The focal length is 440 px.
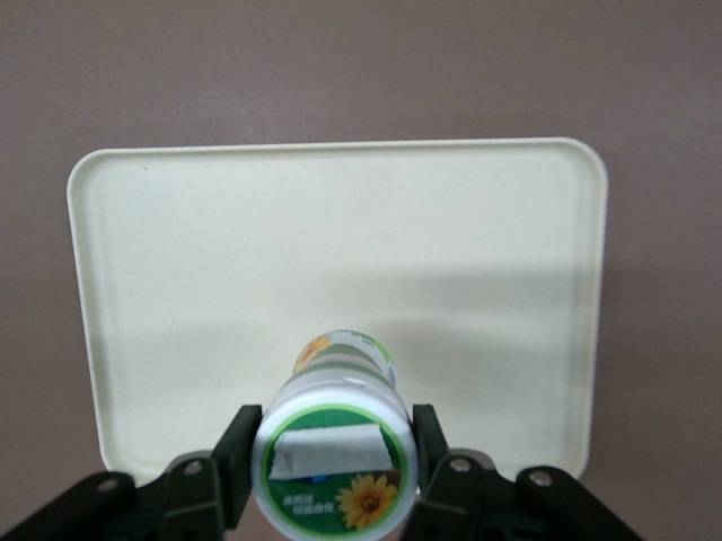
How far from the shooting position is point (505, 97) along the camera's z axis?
0.302 m

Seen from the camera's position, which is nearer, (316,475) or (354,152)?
(316,475)

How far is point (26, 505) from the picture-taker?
1.218 ft

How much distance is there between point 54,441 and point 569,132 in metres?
0.473

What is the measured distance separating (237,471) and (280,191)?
23.2 cm

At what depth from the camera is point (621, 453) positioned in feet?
1.122

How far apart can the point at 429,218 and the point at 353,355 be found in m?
0.170

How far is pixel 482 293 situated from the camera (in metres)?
0.324

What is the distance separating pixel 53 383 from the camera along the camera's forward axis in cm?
35.1

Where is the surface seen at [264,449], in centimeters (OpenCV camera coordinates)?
(-3.0, 5.3, 12.9)

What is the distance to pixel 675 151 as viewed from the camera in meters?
0.304

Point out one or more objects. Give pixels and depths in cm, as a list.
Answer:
- cream-beige rectangular tray (179, 258): 32.9 cm

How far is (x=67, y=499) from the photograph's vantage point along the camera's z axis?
0.310 ft

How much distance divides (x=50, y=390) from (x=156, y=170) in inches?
8.03

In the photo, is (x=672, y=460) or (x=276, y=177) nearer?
(x=276, y=177)

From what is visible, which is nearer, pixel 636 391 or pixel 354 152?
pixel 354 152

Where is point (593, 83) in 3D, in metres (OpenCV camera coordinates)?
(0.158, -0.130, 0.299)

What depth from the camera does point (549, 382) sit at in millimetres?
333
